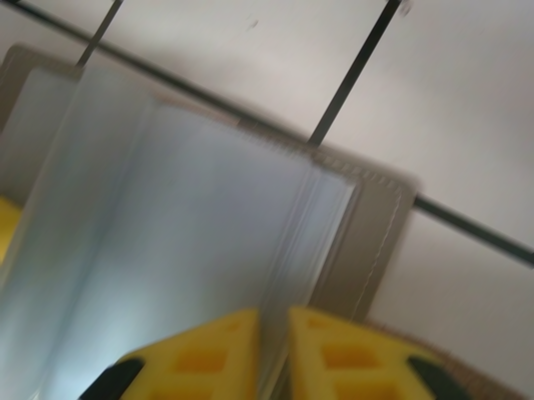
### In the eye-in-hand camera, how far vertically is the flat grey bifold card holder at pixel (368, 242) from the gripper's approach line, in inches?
0.8 inches up

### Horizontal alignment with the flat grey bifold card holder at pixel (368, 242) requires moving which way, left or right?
Right

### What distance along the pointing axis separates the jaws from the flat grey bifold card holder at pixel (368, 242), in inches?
0.5 inches

